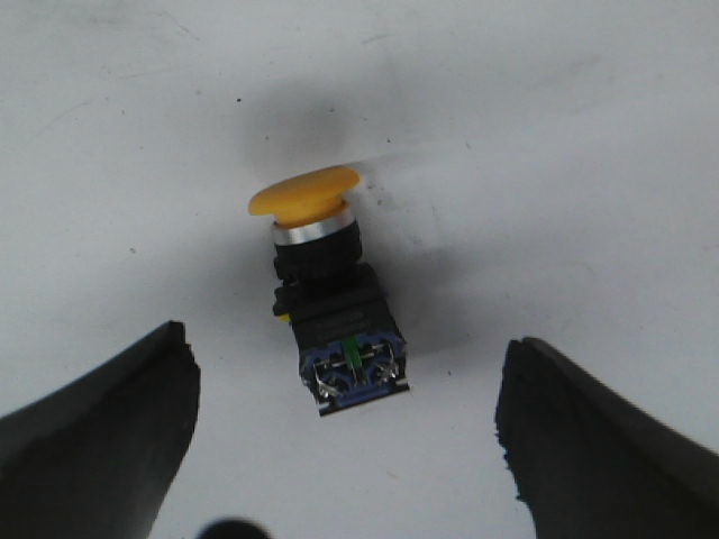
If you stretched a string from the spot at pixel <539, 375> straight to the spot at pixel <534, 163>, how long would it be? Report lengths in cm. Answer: 12.7 centimeters
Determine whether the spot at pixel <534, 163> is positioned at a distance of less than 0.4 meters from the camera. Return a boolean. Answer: true
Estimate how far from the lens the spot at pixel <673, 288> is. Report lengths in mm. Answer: 214 millimeters
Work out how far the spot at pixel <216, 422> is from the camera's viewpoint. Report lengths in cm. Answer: 20.4 centimeters
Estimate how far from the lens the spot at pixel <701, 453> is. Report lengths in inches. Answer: 2.8 inches
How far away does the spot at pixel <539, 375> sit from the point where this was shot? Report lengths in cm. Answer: 9.5 centimeters
